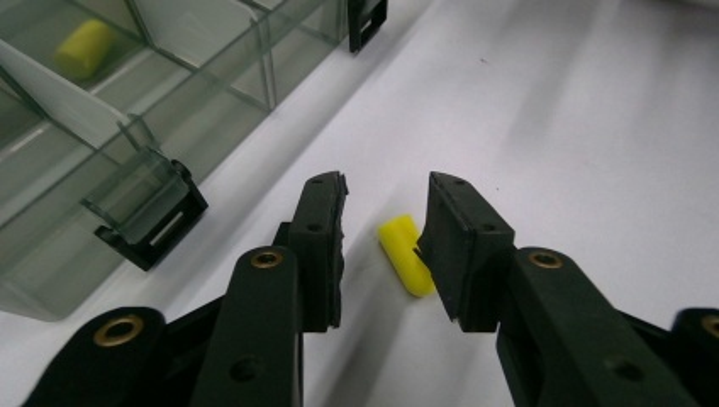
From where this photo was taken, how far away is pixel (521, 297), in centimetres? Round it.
6

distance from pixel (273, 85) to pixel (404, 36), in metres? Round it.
0.08

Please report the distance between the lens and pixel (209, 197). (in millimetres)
126

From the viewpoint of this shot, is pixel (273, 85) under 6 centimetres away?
no

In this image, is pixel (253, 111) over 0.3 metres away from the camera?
no

